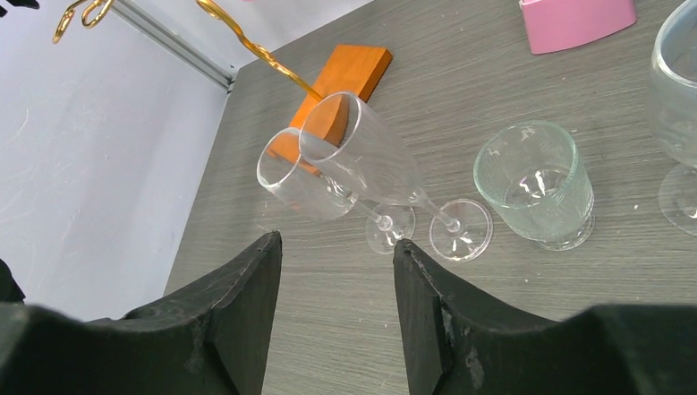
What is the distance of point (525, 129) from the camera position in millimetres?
272

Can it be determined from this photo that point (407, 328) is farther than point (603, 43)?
No

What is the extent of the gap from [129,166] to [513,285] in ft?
2.44

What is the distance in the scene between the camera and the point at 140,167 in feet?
2.59

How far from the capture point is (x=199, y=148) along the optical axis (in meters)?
0.90

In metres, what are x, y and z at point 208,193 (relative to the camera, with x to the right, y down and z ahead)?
(-0.281, -0.007, 0.767)

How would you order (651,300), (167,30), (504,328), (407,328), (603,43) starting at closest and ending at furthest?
(504,328) < (407,328) < (651,300) < (603,43) < (167,30)

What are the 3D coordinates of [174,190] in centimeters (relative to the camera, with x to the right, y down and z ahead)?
(-38.2, -1.5, 84.3)

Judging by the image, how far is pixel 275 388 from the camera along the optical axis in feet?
1.53

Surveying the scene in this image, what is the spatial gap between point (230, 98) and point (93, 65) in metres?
0.27

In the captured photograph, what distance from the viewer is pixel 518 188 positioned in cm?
30.7

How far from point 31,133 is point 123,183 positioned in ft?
0.55

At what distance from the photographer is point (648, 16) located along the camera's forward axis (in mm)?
367

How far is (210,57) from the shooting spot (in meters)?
0.91

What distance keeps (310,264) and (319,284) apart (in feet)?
0.11

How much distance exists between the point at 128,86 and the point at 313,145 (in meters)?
0.70

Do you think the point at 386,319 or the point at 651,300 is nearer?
the point at 651,300

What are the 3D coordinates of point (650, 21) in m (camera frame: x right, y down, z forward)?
(0.281, -0.163, 0.363)

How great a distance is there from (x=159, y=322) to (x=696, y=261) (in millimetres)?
351

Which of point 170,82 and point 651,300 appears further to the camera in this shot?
point 170,82

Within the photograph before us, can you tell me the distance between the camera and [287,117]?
0.69 meters

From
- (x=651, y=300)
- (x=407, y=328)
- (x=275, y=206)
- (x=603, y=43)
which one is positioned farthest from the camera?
(x=275, y=206)

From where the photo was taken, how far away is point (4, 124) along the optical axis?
2.054 ft
